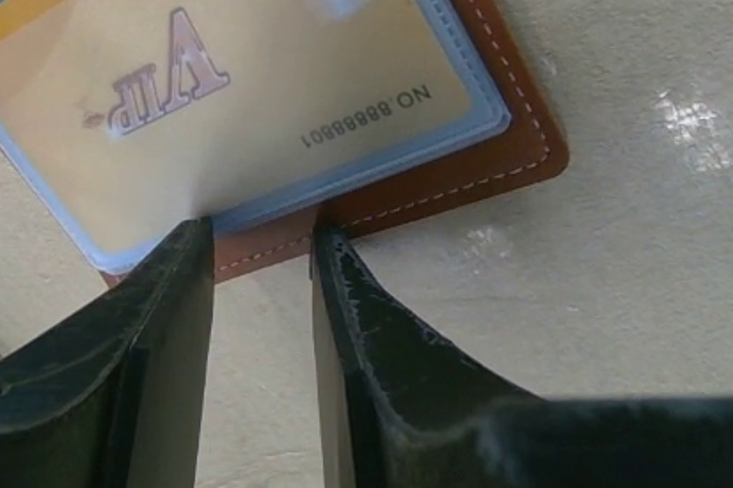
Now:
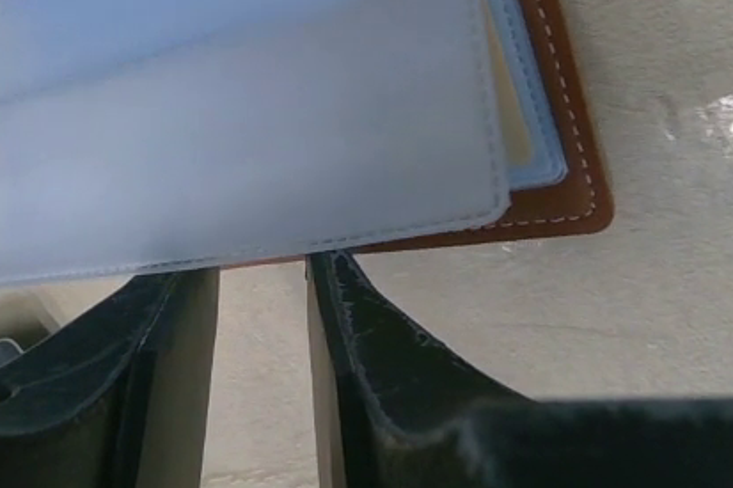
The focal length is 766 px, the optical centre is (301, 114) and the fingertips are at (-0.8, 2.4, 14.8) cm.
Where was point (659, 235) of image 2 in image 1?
[565, 194]
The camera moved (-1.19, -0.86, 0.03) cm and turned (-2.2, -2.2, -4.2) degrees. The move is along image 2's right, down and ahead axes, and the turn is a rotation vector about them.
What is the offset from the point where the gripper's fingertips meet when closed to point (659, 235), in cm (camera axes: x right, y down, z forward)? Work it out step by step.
In image 1: (565, 194)
Lens distortion: small
With the camera's turn undone = (565, 194) rotated by (2.2, 2.2, 4.2) degrees = (592, 186)
Shift in x = 592 - 659 = -67 px
Pixels from centre = 592 - 301 = 291 px
Depth = (focal length × move right - pixels from centre × move ahead) / shift = (766 × (-1.19) - 291 × 0.03) / (-67) = (-911.54 - 8.73) / (-67) = -920.27 / (-67) = 13.7 cm
Right of the camera = (x - centre x) × depth / focal length = (659 - 301) × 13.7 / 766 = 6.4 cm
Down from the camera = (y - centre y) × depth / focal length = (235 - 114) × 13.7 / 766 = 2.2 cm
Offset = (right, down, depth) - fingertips = (6.4, 2.2, 13.7) - (-0.8, 2.4, 14.8) = (7.2, -0.2, -1.1) cm
Between the fingers? no
